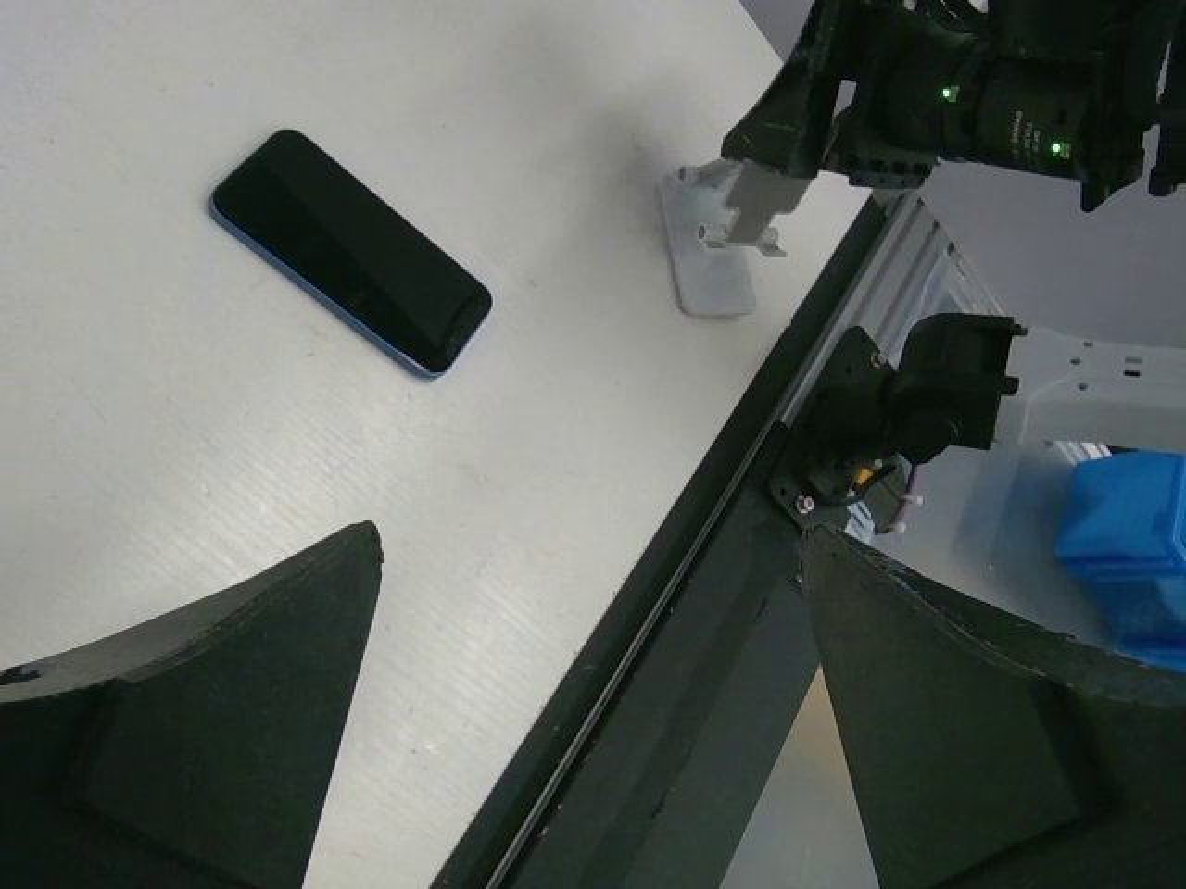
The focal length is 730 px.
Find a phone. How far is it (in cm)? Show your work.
Location: (299, 208)
Opposite edges: (244, 163), (466, 341)
Size in pixels = sqrt((466 - 244)^2 + (341 - 163)^2) = 285 px
Real size ≈ 14.4 cm
Distance = focal length * real size / size in pixels = 730 * 14.4 / 285 = 36.9 cm
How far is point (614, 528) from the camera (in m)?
0.462
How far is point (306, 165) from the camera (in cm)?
38.7
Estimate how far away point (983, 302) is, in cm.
76.7
